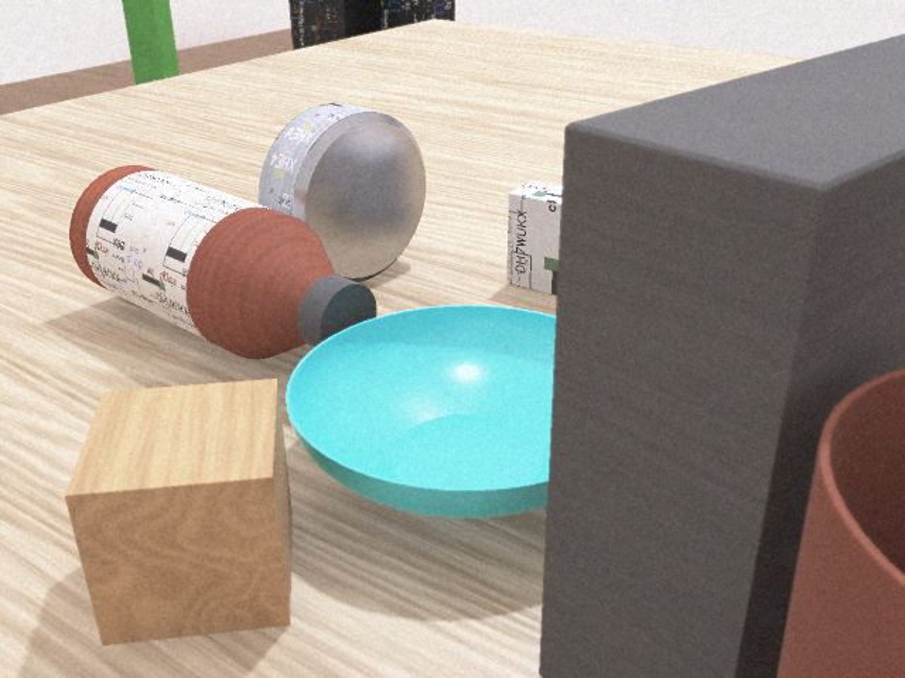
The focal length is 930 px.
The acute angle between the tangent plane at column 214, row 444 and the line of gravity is 90 degrees.
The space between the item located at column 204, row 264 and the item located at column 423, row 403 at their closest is 0.2 inches.
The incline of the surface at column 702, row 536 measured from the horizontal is 90 degrees.
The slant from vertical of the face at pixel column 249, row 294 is 19 degrees.
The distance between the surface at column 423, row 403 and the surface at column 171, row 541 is 5.2 inches.
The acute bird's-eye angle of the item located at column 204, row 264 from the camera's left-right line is 41 degrees.
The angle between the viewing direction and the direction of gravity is 62 degrees.
